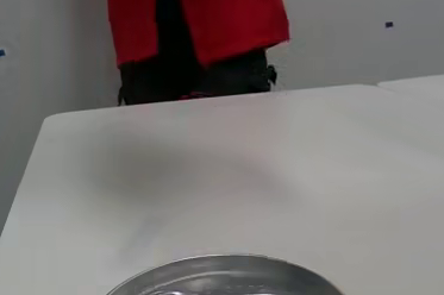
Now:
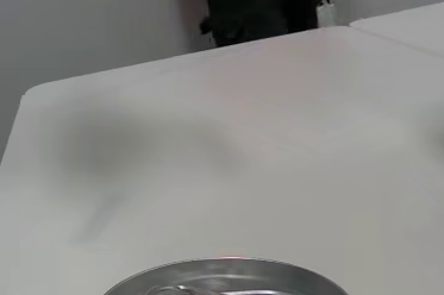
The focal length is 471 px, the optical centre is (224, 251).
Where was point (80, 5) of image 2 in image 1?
[102, 50]
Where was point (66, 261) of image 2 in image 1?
[103, 281]
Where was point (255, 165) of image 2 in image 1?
[309, 200]
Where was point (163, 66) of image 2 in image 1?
[192, 105]
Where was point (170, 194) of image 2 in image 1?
[219, 221]
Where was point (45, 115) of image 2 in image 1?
[70, 139]
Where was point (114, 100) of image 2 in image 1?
[144, 130]
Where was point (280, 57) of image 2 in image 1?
[313, 106]
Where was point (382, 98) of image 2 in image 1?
[430, 147]
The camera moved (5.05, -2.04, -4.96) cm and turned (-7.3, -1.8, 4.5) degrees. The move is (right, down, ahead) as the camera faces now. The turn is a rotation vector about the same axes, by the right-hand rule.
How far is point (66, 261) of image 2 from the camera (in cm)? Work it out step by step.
In image 1: (103, 281)
Lens distortion: small
Without the rotation = (103, 281) rotated by (7.3, 1.8, -4.5) degrees = (119, 230)
Shift in x = 119 - 66 = 53 px
Pixels from centre = 119 - 224 = -105 px
Depth = (focal length * move right - pixels from centre * move ahead) / shift = (471 * 5.05 - (-105) * (-4.96)) / 53 = (2378.55 - 520.8) / 53 = 1857.75 / 53 = 35.1 cm
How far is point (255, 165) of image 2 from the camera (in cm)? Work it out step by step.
In image 1: (309, 200)
Lens distortion: small
Without the rotation = (309, 200) rotated by (7.3, 1.8, -4.5) degrees = (320, 130)
Shift in x = 320 - 255 = 65 px
Pixels from centre = 320 - 224 = 96 px
Depth = (focal length * move right - pixels from centre * move ahead) / shift = (471 * 5.05 - 96 * (-4.96)) / 65 = (2378.55 - (-476.16)) / 65 = 2854.71 / 65 = 43.9 cm
